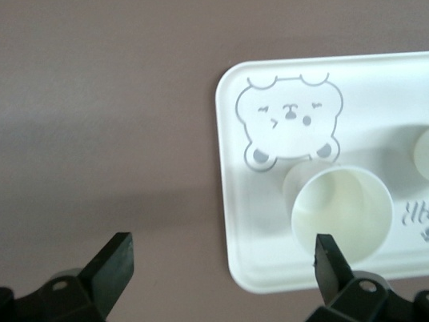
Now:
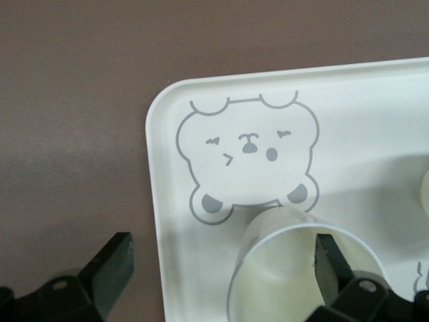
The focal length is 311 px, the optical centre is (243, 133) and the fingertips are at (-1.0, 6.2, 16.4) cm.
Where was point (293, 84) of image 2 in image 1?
[325, 68]
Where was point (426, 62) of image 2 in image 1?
[427, 55]
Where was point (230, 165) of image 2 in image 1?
[275, 128]
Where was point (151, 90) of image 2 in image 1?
[217, 67]
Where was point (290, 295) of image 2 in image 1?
[316, 222]
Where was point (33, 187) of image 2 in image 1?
[123, 140]
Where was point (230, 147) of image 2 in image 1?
[276, 114]
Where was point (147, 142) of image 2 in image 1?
[216, 109]
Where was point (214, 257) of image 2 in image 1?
[260, 196]
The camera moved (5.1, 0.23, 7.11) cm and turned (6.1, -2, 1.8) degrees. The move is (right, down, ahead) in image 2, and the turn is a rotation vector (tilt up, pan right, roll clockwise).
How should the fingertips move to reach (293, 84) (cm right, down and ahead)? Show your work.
Same point in image 1: (325, 68)
Lens distortion: small
Corrected for the turn = (325, 68) rotated by (-6.1, 2, -1.8) degrees = (334, 99)
Disparity in x = 334 - 293 = 41 px
Pixels from centre = 334 - 243 = 91 px
Depth = (focal length * move right - pixels from centre * move ahead) / disparity = (311 * 5.1 - 91 * 7.11) / 41 = (1586.1 - 647.01) / 41 = 939.09 / 41 = 22.9 cm
Right of the camera = (x - centre x) * depth / focal length = (293 - 243) * 22.9 / 311 = 3.7 cm
Down from the camera = (y - centre y) * depth / focal length = (84 - 133) * 22.9 / 311 = -3.6 cm
From the fingertips = (right, down, depth) - fingertips = (3.7, -3.6, 22.9) - (-1.0, 6.2, 16.4) = (4.7, -9.8, 6.5) cm
If I closed now, would that point be between the fingertips? no
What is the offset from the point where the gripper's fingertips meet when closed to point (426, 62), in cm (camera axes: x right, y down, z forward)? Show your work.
Same point in image 1: (427, 55)
Lens distortion: small
Corrected for the turn = (427, 55) rotated by (-6.1, 2, -1.8) degrees = (436, 82)
Disparity in y = 82 - 62 = 20 px
Pixels from centre = 82 - 133 = -51 px
Depth = (focal length * move down - pixels from centre * move ahead) / disparity = (311 * 0.23 - (-51) * 7.11) / 20 = (71.53 - (-362.61)) / 20 = 434.14 / 20 = 21.7 cm
Right of the camera = (x - centre x) * depth / focal length = (426 - 243) * 21.7 / 311 = 12.8 cm
Down from the camera = (y - centre y) * depth / focal length = (62 - 133) * 21.7 / 311 = -5.0 cm
From the fingertips = (right, down, depth) - fingertips = (12.8, -5.0, 21.7) - (-1.0, 6.2, 16.4) = (13.8, -11.2, 5.3) cm
If I closed now, would that point be between the fingertips? no
